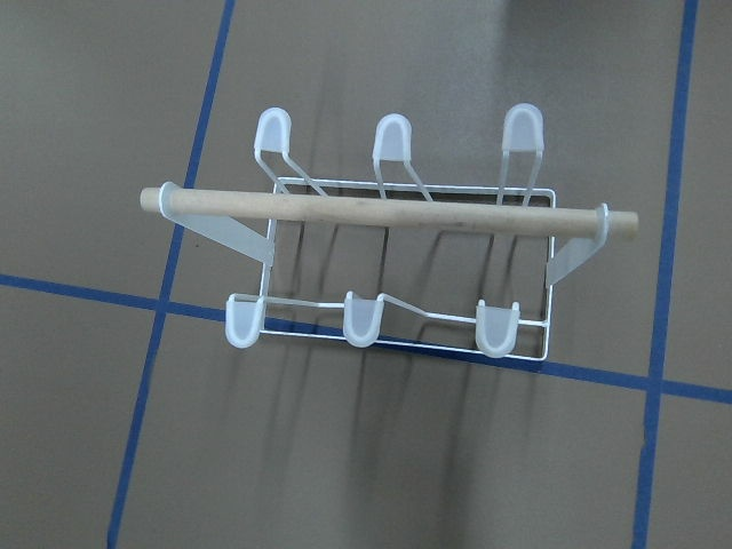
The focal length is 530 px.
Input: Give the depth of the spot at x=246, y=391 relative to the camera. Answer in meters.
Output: 0.436 m
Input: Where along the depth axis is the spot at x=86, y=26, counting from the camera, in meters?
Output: 0.521 m
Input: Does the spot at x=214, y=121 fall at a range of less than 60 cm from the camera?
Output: Yep
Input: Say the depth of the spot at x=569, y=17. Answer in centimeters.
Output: 43.8 cm
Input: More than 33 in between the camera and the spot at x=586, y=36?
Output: Nope
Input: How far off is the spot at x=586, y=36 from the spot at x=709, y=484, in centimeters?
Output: 35.4 cm
